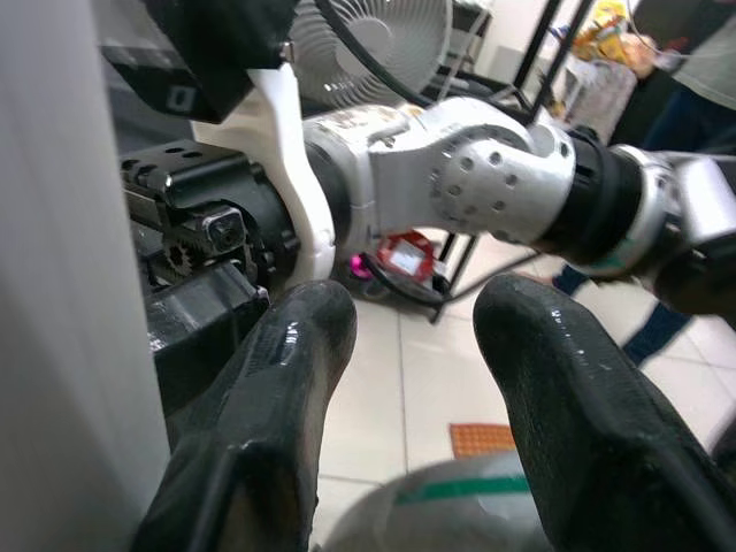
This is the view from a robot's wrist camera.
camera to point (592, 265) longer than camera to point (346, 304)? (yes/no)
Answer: yes
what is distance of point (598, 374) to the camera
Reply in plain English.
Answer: About 2.6 in from the camera.
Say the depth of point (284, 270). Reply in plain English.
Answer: Point (284, 270) sits about 5.8 in away.
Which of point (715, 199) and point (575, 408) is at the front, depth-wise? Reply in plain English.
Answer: Point (575, 408).
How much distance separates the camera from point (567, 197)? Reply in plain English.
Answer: Roughly 8.1 in.
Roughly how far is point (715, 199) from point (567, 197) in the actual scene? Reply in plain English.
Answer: Approximately 2.6 in.
